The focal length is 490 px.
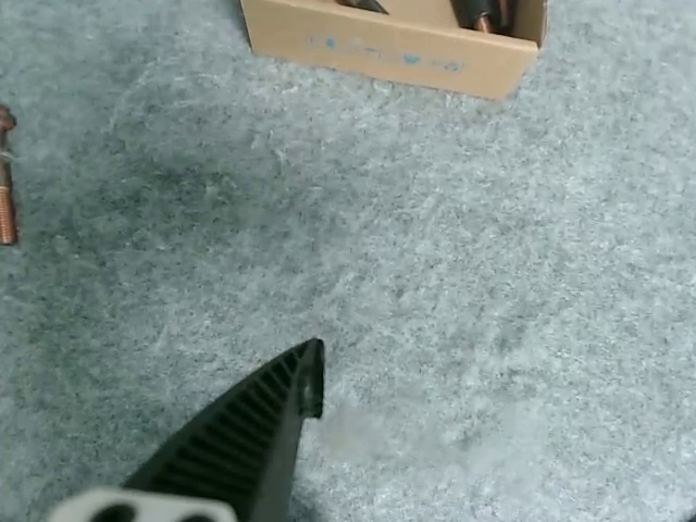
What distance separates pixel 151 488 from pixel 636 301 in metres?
0.279

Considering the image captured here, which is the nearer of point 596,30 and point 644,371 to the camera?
point 644,371

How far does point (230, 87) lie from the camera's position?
0.281 m

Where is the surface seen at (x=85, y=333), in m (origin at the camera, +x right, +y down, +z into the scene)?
(-0.141, 0.037, 0.252)

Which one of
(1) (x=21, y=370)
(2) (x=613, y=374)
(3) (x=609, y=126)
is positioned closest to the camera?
(1) (x=21, y=370)

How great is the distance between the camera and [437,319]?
0.269 m

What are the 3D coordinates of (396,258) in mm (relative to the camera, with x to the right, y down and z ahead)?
(20, -2, 273)

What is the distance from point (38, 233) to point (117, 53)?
0.110 m

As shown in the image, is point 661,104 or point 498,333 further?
point 661,104

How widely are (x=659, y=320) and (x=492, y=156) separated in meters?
0.134

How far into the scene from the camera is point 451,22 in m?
0.302

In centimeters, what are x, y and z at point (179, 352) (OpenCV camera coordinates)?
(-9.3, 4.7, 25.4)

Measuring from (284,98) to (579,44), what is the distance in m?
0.187

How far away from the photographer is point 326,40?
0.262 metres

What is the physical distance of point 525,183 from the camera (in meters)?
0.287

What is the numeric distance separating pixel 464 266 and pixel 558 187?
0.247 feet

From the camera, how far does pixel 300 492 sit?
9.77 inches

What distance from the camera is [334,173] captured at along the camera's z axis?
27.8cm

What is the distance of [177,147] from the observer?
272 millimetres

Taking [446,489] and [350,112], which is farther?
[350,112]

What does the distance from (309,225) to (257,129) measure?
6.3cm

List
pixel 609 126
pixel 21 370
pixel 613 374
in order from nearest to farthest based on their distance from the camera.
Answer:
pixel 21 370 → pixel 613 374 → pixel 609 126

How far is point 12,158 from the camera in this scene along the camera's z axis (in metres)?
0.263
